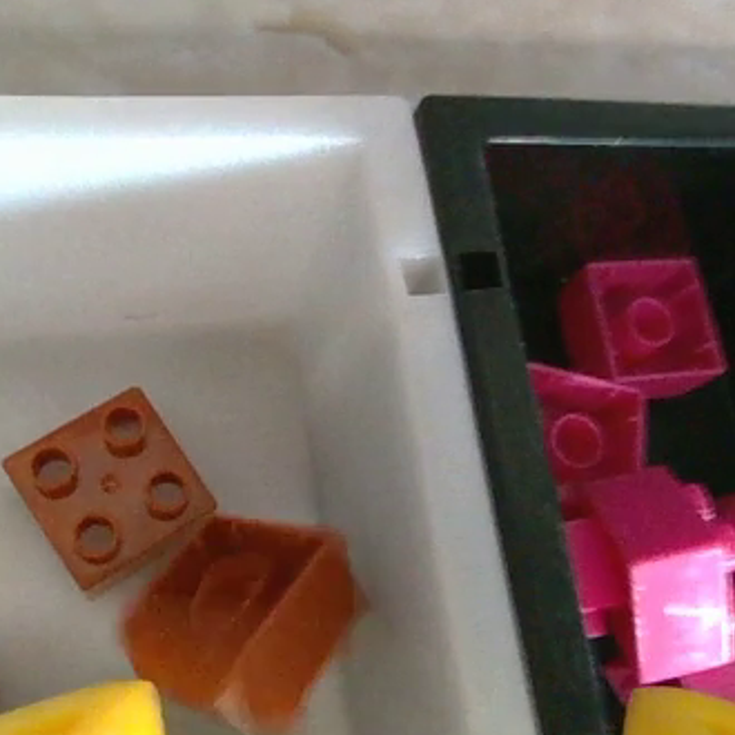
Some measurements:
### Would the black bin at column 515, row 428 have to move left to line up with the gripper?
yep

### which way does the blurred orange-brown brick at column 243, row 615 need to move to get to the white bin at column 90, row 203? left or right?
left

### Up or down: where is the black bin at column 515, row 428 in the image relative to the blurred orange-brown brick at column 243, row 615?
up

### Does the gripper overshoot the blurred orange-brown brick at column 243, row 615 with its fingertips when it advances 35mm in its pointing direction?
nope

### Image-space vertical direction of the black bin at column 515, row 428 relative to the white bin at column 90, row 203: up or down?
down

